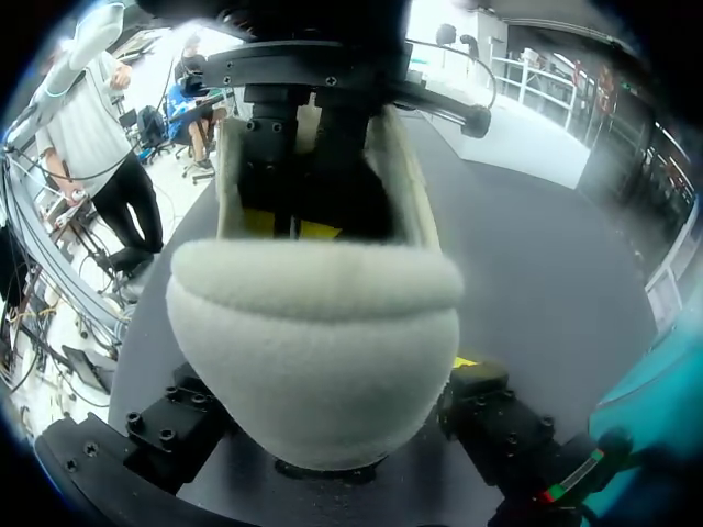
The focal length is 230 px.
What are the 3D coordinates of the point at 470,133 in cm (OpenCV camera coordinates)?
(5.6, -5.8, 7.9)

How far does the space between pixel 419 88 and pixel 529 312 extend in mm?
171

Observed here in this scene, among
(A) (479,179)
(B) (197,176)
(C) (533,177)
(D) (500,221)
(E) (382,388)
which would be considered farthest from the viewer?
(B) (197,176)

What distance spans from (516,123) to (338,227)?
33.7 centimetres

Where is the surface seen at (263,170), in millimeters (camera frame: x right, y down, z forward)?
(-37, -43, 95)

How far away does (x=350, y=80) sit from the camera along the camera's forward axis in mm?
66

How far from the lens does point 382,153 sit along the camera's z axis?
9.6cm

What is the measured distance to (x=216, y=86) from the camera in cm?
6.8

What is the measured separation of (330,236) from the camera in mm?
107

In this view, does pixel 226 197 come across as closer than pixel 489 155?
Yes

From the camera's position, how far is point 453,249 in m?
0.178

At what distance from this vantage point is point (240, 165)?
0.094m

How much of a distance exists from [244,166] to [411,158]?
0.075 metres

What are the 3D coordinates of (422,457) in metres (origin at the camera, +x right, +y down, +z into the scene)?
(0.042, 0.103, 0.087)

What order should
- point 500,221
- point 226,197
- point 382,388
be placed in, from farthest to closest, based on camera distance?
point 500,221
point 226,197
point 382,388

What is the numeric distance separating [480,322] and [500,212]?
147 mm

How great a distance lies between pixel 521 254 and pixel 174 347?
0.305 meters

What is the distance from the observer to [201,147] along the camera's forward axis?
1.744 m

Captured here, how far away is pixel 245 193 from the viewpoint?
0.101 m

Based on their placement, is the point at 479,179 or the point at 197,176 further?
the point at 197,176

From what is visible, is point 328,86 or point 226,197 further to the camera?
point 226,197

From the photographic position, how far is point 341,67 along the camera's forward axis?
0.063 m

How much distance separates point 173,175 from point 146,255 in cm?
208.5
